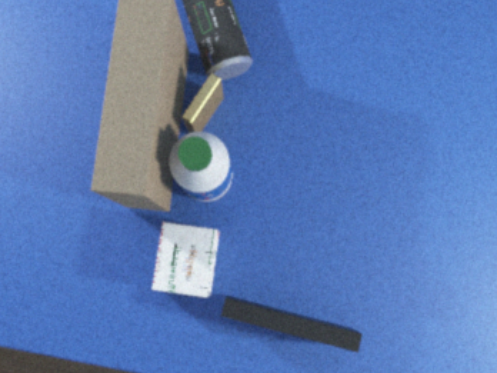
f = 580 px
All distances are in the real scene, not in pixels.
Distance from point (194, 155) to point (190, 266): 0.134 meters
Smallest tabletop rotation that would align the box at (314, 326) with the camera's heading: 74°
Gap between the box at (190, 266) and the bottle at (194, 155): 0.031 meters
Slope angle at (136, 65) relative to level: 0°
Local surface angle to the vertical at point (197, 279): 90°
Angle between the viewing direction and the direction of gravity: 8°
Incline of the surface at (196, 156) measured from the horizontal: 0°
